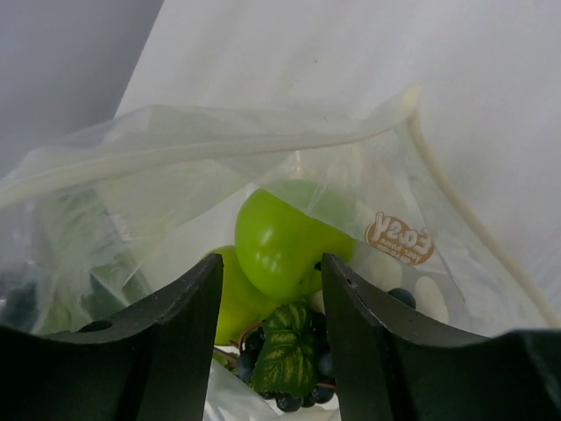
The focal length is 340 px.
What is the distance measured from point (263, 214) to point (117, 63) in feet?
1.45

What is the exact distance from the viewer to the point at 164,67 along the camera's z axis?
0.42m

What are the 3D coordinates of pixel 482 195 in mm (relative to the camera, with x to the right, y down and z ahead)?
(120, -11, 203)

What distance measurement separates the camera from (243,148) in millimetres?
324

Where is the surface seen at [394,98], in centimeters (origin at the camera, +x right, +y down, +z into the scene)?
(8.0, -8.0, 23.9)

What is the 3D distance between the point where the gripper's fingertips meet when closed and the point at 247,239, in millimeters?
72

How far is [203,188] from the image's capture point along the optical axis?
35.6cm

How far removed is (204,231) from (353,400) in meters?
0.28

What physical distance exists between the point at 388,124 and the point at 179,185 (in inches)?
9.14

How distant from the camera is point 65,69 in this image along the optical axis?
480 mm

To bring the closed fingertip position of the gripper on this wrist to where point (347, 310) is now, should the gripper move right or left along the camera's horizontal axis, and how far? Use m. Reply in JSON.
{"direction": "right", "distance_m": 0.023}

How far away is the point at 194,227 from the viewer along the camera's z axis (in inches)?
14.27

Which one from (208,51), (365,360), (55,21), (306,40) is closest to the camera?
(365,360)

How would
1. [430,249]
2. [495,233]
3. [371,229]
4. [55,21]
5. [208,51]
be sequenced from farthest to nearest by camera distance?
1. [55,21]
2. [208,51]
3. [371,229]
4. [430,249]
5. [495,233]

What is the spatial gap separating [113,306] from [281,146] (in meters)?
0.26

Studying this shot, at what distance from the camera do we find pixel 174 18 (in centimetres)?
41.6

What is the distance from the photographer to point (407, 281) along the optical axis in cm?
22.6

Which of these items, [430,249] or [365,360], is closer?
[365,360]

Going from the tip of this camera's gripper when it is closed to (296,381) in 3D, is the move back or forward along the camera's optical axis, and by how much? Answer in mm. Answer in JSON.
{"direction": "forward", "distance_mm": 45}

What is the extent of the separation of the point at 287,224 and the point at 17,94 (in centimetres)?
47.5

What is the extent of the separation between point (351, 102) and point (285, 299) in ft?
0.51

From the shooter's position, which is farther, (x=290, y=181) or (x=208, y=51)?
(x=208, y=51)

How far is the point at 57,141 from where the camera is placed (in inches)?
21.02

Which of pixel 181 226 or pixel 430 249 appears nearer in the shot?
pixel 430 249

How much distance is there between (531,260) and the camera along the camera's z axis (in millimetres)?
186

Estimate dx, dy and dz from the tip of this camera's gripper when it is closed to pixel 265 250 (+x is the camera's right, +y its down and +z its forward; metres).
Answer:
(-0.005, 0.002, 0.058)

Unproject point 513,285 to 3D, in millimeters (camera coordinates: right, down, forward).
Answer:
(131, 40, 191)
